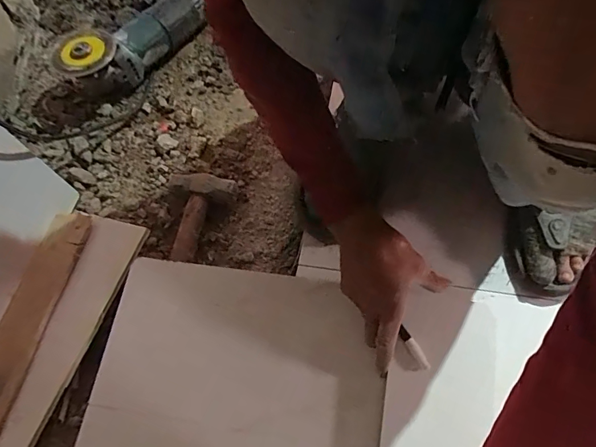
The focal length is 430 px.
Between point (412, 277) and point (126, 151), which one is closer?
point (412, 277)

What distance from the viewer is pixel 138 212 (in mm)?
660

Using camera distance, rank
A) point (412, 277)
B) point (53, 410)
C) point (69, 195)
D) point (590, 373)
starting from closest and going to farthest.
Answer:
1. point (590, 373)
2. point (412, 277)
3. point (53, 410)
4. point (69, 195)

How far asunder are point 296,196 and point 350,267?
19.6cm

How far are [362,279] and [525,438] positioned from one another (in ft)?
0.72

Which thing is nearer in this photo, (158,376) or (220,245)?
(158,376)

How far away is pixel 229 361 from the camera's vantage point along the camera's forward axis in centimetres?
51.7

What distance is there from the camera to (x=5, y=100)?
0.68 meters

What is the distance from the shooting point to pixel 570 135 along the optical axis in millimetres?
203

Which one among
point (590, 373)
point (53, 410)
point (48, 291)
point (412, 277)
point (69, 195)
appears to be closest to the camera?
point (590, 373)

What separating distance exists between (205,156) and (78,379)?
0.36m

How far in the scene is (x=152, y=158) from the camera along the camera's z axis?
2.252 ft

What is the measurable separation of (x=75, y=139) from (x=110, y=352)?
0.35 meters

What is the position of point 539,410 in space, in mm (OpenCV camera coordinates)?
(160, 124, 259)

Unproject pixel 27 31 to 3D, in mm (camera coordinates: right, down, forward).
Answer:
(-412, -288, 730)

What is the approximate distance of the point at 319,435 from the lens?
0.45 metres

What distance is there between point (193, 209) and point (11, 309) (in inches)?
10.08

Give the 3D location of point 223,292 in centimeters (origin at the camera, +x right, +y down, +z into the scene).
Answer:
(-9.2, 9.0, 54.0)

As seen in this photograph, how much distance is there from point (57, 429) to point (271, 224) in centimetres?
36.7

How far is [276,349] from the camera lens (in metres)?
0.51

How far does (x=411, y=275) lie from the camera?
0.44m

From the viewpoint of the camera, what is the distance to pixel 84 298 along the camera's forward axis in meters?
0.56

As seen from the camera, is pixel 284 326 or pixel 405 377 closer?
pixel 405 377
